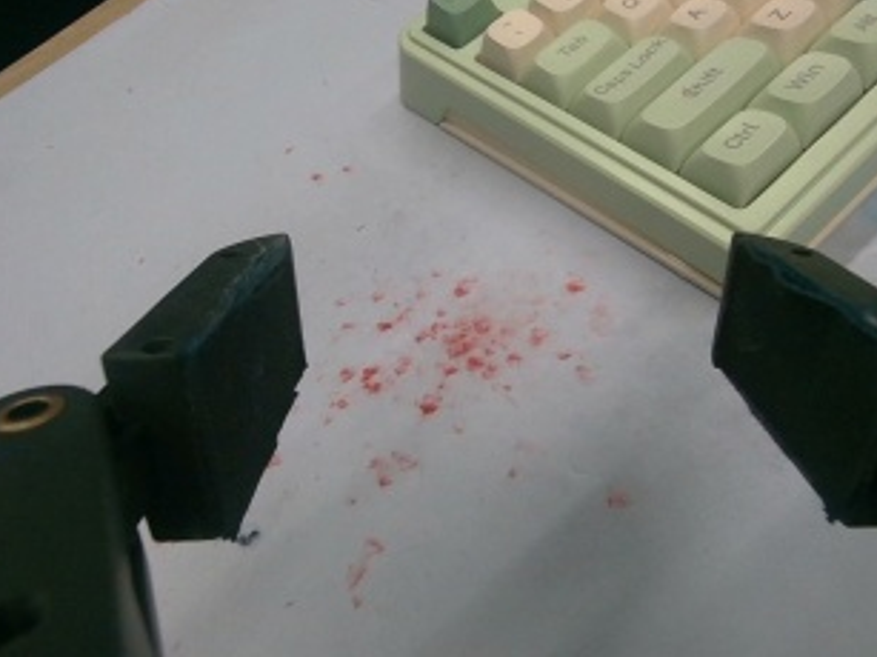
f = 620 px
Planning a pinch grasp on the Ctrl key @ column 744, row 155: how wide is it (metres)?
Something like 0.023 m.
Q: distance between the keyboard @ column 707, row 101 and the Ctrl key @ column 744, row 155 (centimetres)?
~2.0 cm
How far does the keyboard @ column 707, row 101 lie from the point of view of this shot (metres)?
0.149 m from the camera.
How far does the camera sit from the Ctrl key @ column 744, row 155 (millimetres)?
139 mm.
